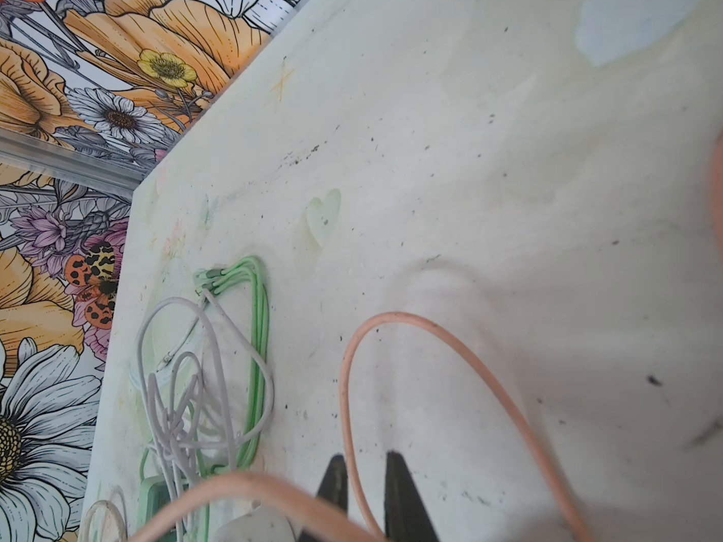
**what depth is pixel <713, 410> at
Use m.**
0.083

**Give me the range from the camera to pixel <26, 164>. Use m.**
0.592

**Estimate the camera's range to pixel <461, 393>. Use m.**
0.130

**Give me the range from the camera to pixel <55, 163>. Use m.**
0.611

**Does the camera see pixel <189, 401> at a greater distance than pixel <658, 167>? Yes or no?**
Yes.

